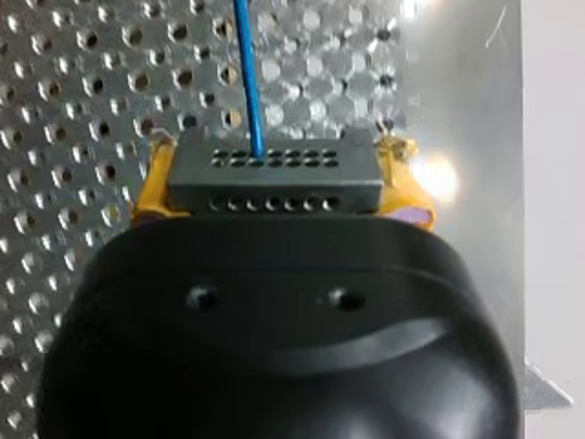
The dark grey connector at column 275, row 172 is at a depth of 0.119 m.
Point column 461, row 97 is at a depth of 0.257 m.
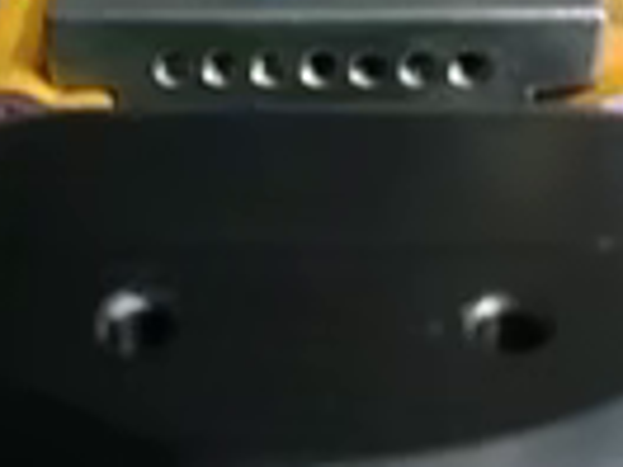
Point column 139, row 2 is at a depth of 0.120 m.
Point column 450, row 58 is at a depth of 0.122 m.
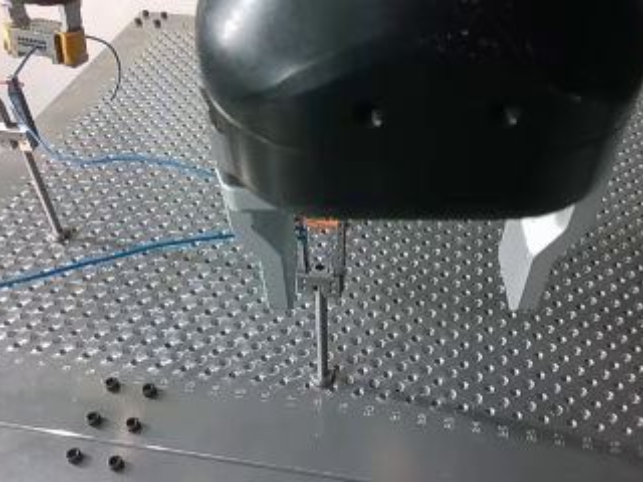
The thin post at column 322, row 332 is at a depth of 0.439 m.
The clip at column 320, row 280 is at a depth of 0.381 m.
